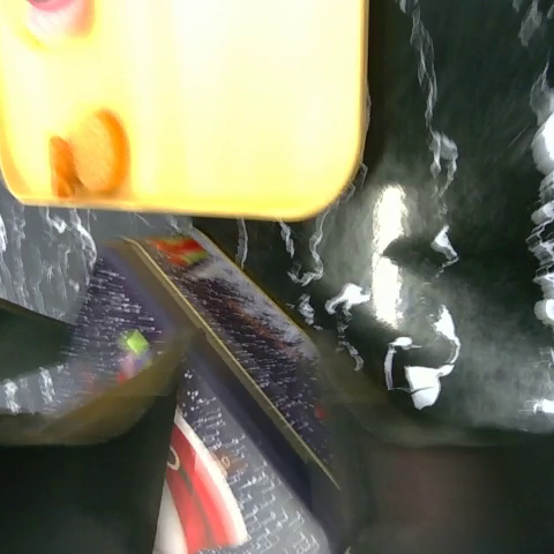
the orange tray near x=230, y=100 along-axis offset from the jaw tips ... 0.123 metres
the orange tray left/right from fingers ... 0.009 metres to the left
